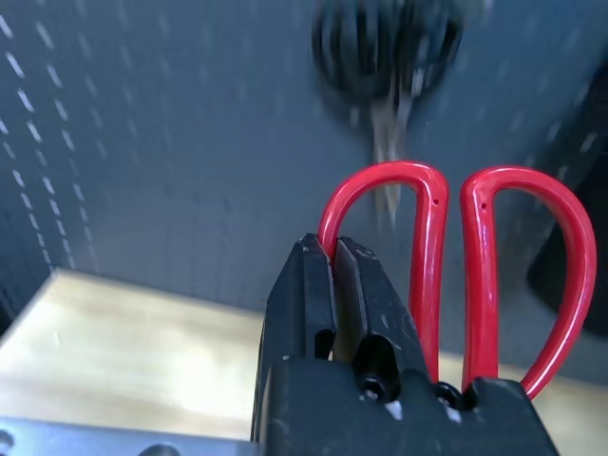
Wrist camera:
> Relative to the camera, is pixel column 576, row 325 nearer than pixel column 241, row 112? Reply YES or NO.
YES.
> Is the separation between pixel column 480, row 249 and the camera under 4.1 cm? Reply YES or NO.
NO.
> Now find how far pixel column 46, row 311 is from pixel column 480, row 249. Measure in centimeters. A rough figure will do.
42 cm.
> Need depth of pixel column 239, row 191 from the camera. Measure in centimeters. A rough figure will do.
27 cm.
> Judging from the image, how far is pixel column 483, row 395 from pixel column 576, row 325? Measure in centimeters. A rough figure will do.
6 cm.
> Ranking pixel column 46, row 311 and pixel column 483, row 395 by distance from the camera, which comes out farther?
Pixel column 46, row 311.
> Estimate depth: pixel column 462, row 67. Measure in centimeters. A rough figure will do.
21 cm.
> Could you tell me how far apart pixel column 239, row 191 and pixel column 462, row 67 really are? Measure in centimeters. A rough figure will do.
16 cm.
